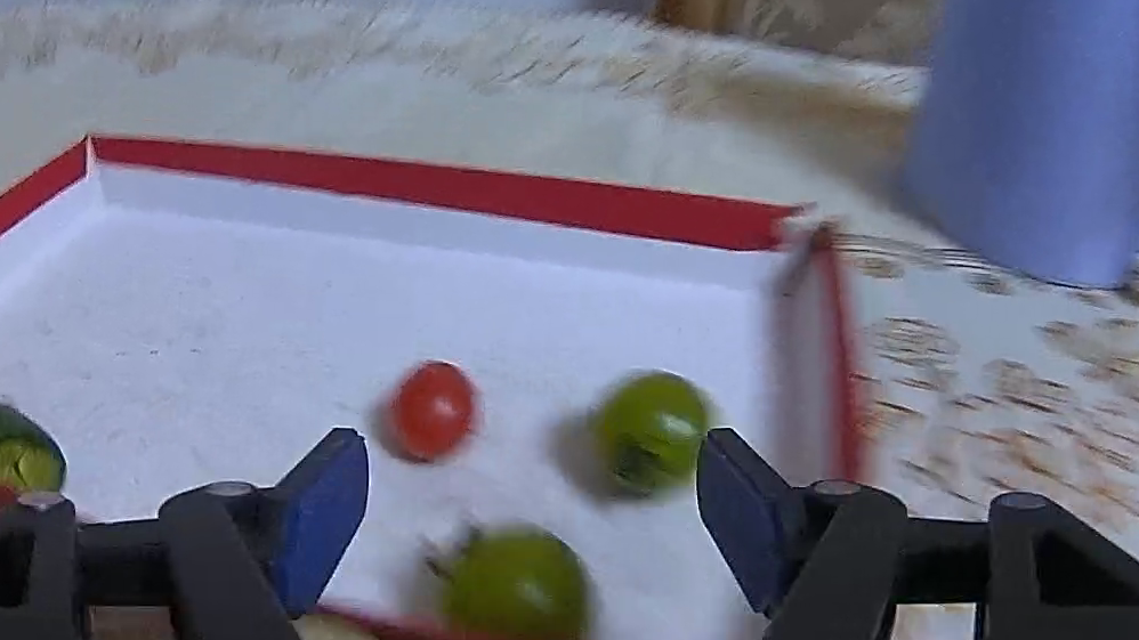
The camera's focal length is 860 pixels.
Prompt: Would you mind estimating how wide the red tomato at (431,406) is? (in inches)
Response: Looks like 1.1 inches.

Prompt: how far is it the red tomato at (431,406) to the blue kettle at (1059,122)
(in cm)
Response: 27.9 centimeters

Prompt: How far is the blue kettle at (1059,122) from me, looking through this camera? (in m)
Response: It's about 0.309 meters away.

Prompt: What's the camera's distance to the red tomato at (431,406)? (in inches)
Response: It's roughly 9.1 inches from the lens.

